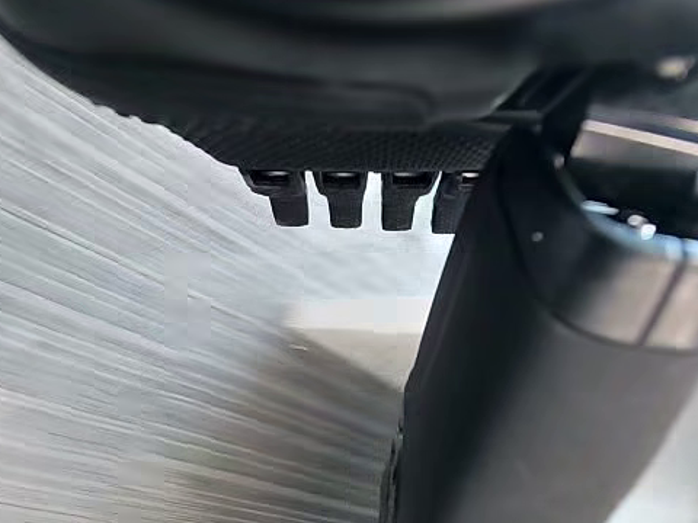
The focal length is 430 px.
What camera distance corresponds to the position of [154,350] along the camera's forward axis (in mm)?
616

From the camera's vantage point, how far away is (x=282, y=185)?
0.117 m

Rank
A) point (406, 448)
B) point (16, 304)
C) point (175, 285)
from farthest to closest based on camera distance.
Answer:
1. point (175, 285)
2. point (16, 304)
3. point (406, 448)

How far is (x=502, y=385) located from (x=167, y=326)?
64.5cm

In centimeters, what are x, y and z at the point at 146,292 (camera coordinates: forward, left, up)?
(61.5, 27.9, -4.4)

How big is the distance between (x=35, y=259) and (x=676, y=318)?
643 mm

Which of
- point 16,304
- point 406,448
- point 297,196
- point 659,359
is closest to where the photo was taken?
point 659,359

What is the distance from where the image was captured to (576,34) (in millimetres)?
43

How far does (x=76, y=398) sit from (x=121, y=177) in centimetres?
29.1

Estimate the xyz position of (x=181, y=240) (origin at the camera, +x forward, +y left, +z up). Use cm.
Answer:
(65.0, 24.2, 2.9)

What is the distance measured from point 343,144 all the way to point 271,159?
0.052 feet

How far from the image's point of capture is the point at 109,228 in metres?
0.593

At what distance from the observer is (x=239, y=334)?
2.279 ft

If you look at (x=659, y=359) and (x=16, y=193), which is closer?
(x=659, y=359)

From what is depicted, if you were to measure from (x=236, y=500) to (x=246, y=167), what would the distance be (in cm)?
72.2

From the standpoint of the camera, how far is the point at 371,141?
0.075 metres

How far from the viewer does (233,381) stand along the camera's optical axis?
26.92 inches

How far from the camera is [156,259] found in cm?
62.6

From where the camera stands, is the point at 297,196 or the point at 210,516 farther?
the point at 210,516

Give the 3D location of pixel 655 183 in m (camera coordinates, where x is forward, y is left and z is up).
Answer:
(0.050, -0.036, 0.009)

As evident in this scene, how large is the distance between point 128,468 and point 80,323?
20.7 centimetres

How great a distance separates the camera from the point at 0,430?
50.6 centimetres
